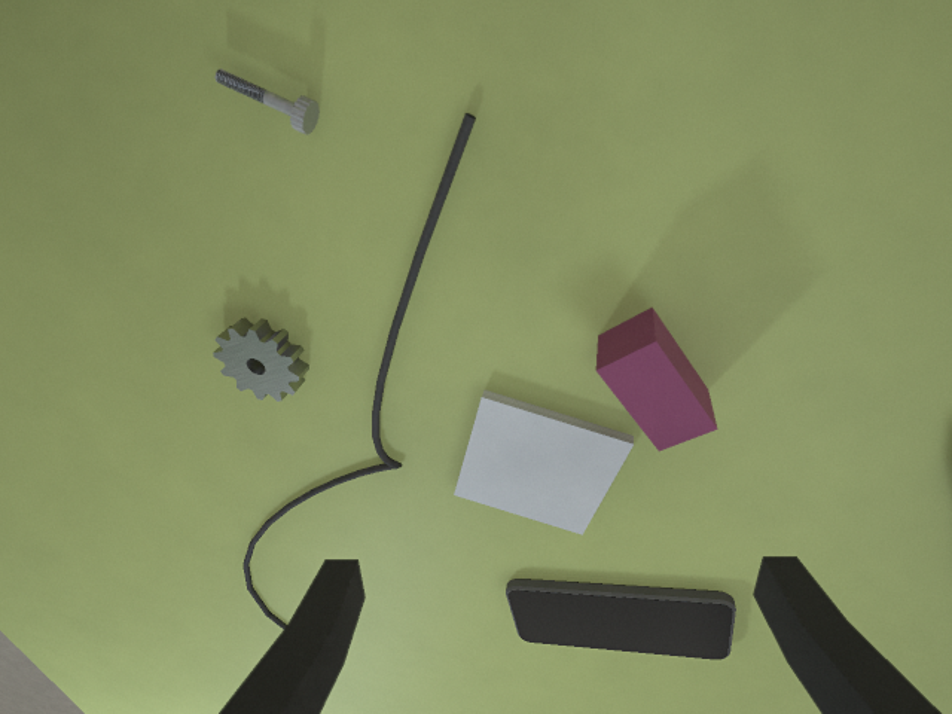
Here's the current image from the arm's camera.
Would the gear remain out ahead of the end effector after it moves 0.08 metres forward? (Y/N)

Y

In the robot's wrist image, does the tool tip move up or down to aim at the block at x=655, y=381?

Go up to aim at the block at x=655, y=381.

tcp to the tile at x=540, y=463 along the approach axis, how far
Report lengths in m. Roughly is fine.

The tile at x=540, y=463: 0.12 metres.

